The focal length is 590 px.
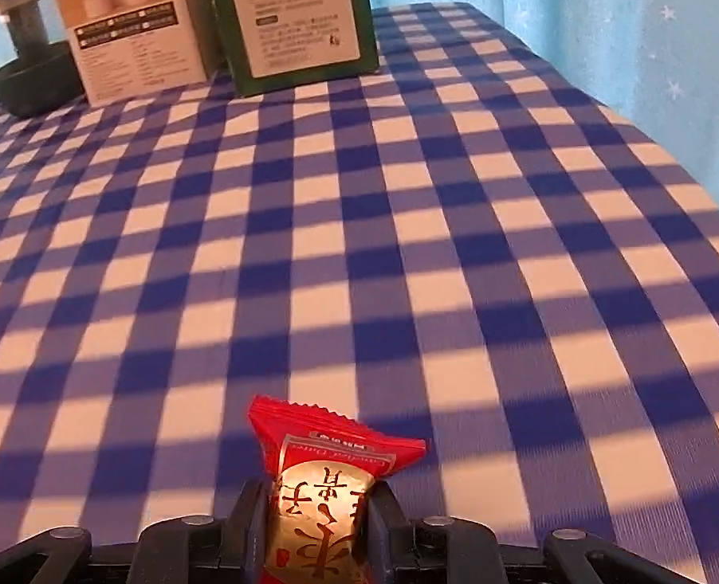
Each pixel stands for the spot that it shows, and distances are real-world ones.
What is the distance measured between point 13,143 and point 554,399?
0.588 m

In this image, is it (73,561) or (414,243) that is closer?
(73,561)

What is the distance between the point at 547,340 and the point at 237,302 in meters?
0.151

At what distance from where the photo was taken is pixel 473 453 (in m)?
0.214

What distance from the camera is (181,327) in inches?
11.32

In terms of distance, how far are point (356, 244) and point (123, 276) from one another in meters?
0.136

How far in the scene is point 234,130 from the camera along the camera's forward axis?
0.452 meters

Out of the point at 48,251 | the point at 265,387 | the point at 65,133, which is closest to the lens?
the point at 265,387

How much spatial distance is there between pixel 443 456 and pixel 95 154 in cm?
40.0

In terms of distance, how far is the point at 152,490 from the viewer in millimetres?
216

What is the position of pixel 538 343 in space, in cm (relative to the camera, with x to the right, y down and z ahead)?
(7.8, 2.1, 25.2)

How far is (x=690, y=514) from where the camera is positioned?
0.179 metres

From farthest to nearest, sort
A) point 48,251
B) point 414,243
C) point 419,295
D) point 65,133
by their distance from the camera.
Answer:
point 65,133 → point 48,251 → point 414,243 → point 419,295

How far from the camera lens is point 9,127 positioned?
1.969 ft

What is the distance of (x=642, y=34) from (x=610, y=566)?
0.841m

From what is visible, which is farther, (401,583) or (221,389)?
(221,389)

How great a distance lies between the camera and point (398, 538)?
97mm

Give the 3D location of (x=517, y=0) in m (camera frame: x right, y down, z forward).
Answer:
(0.226, -0.412, 0.747)

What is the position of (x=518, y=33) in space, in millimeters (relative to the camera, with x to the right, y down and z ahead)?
(231, -374, 780)

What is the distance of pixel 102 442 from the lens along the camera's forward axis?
237 mm

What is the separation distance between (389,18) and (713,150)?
0.517 meters

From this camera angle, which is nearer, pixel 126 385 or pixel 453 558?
pixel 453 558

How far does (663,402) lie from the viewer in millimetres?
218
